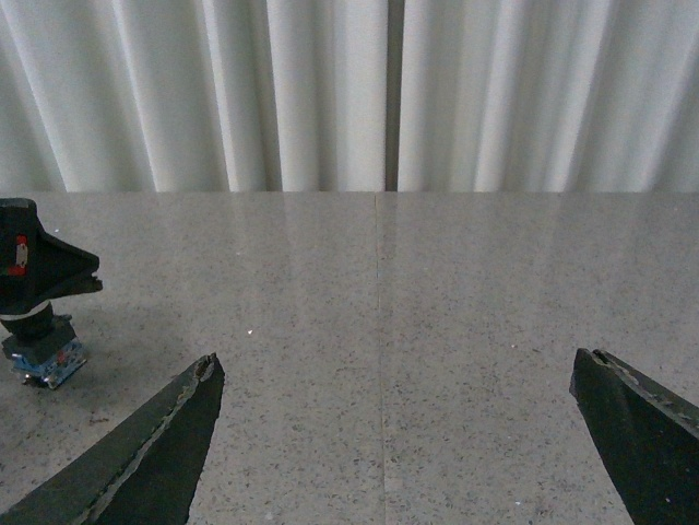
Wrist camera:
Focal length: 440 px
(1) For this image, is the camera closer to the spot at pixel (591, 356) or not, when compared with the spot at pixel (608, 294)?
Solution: yes
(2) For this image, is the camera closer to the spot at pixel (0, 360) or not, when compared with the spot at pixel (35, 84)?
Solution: yes
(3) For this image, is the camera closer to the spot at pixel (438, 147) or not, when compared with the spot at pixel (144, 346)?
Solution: no
